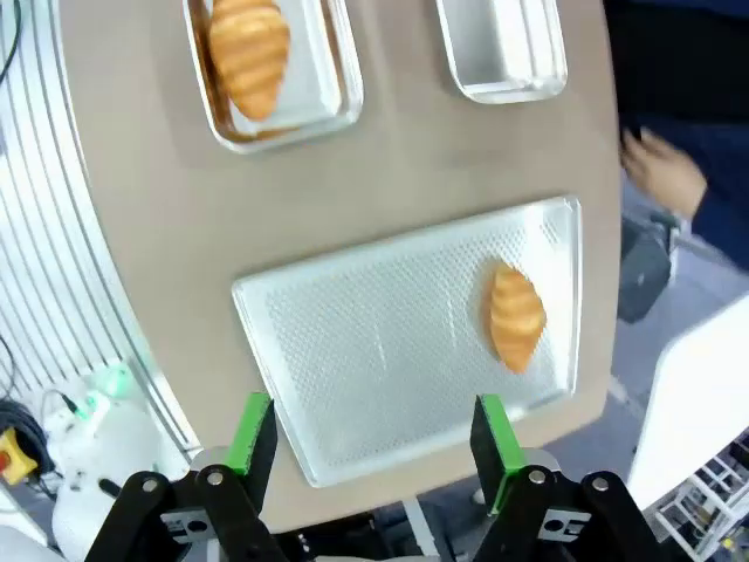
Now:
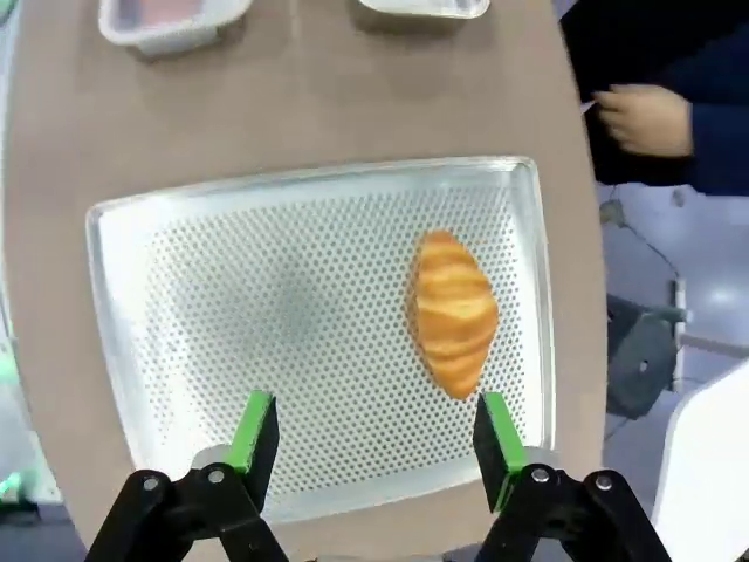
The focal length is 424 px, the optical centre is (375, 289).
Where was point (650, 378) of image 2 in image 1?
[647, 288]
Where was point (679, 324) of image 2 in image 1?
[673, 230]
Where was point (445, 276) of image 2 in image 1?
[513, 302]
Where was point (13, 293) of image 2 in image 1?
[162, 354]
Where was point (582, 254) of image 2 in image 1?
[604, 258]
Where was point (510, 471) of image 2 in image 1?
on the gripper
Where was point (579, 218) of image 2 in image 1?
[605, 231]
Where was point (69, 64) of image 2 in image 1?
[159, 145]
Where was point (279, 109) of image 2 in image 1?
[382, 179]
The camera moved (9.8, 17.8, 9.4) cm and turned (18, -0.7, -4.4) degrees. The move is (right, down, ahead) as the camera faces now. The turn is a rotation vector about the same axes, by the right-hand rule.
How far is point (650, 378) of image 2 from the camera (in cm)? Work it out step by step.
Same point in image 1: (647, 288)
Lens distortion: too large to triangulate
Depth by eye: about 100.4 cm
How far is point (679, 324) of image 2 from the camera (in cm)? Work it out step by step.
Same point in image 1: (673, 230)
Lens distortion: too large to triangulate
Depth by eye: about 148.0 cm
